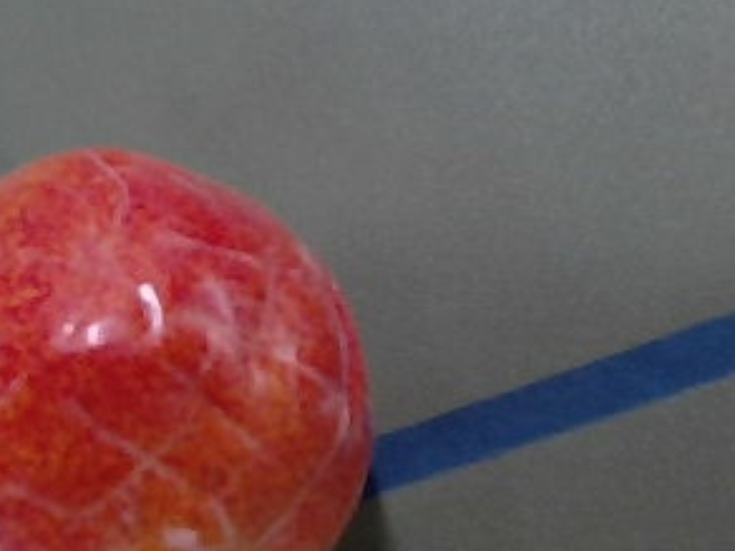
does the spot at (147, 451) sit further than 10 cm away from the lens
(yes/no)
yes
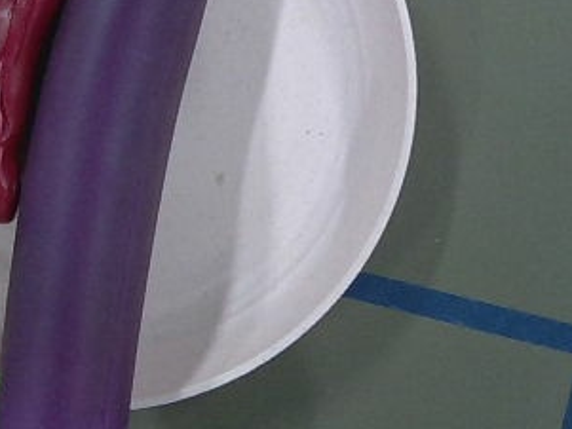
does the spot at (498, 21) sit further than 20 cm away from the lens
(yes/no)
yes
